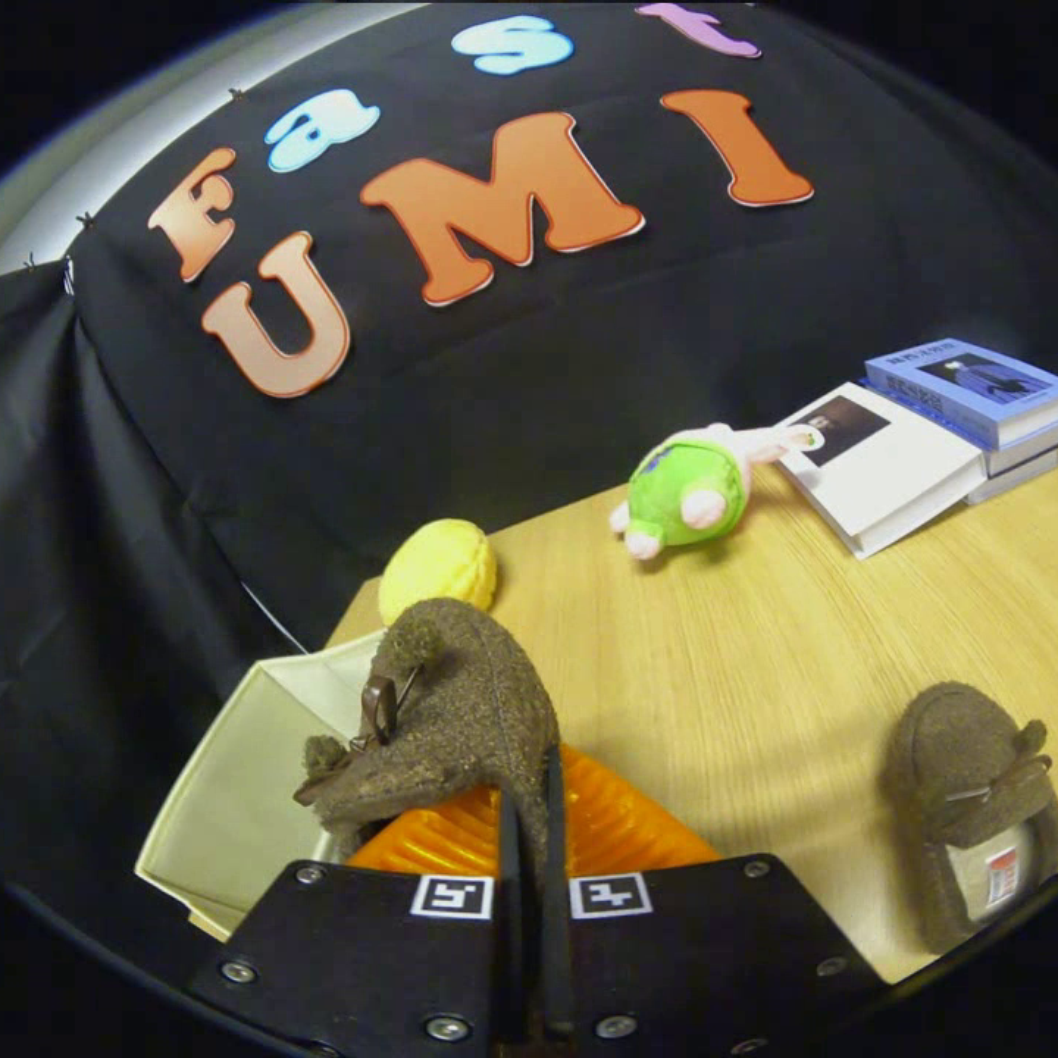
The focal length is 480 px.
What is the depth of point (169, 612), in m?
0.728
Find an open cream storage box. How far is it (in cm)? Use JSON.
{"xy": [243, 794], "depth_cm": 28.2}
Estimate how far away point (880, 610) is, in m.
0.305
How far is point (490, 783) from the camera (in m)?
0.115
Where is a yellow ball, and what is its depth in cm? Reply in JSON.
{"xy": [438, 566], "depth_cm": 53.6}
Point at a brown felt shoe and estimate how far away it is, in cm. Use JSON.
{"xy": [448, 720], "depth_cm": 13.2}
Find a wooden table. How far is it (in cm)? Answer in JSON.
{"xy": [786, 647], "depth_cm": 33.1}
